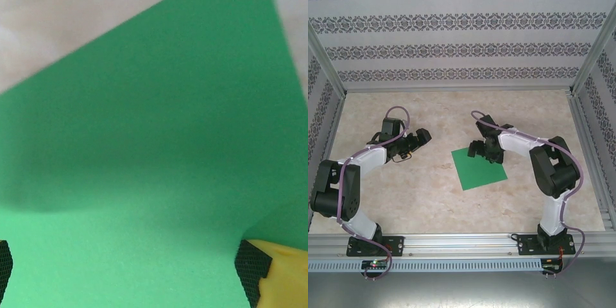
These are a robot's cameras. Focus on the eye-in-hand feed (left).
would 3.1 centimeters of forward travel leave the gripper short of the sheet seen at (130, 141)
no

